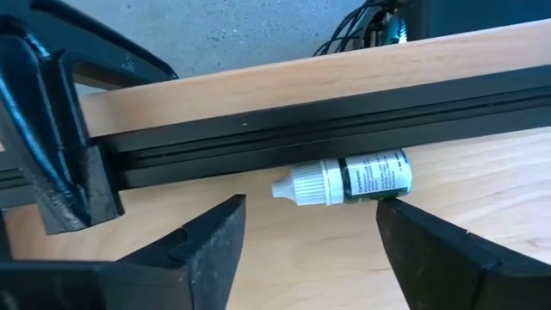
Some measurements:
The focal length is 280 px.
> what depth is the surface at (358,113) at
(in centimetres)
9.8 centimetres.
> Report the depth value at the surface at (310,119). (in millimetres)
98 millimetres.
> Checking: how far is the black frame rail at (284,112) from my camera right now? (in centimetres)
9.8 centimetres.
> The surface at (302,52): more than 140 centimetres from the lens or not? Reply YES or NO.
NO.
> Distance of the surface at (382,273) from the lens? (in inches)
4.7 inches.
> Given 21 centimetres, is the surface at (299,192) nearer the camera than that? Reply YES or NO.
YES.
